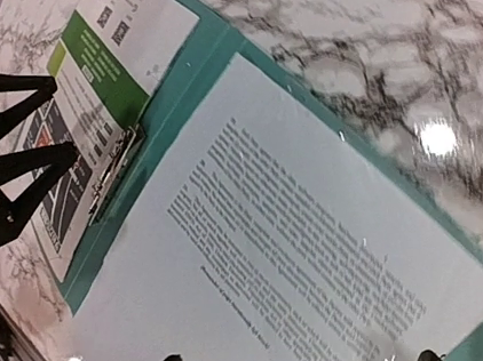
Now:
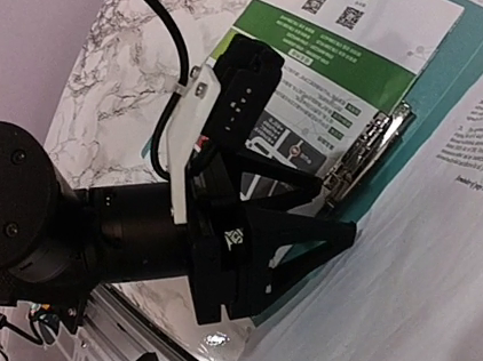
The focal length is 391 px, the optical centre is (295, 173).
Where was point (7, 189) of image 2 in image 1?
moved
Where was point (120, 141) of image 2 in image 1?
hidden
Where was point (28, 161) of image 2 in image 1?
moved
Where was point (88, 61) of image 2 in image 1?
out of view
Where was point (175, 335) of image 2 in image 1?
out of view
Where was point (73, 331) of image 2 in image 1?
out of view
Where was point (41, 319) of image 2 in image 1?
out of view
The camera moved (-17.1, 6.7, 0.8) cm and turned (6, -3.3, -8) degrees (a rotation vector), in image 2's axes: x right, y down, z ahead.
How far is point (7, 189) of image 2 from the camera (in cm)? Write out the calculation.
In image 1: it moved, so can't triangulate
Depth: about 11.4 cm
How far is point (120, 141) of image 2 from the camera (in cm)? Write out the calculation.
In image 1: hidden, so can't triangulate
Depth: about 44.9 cm
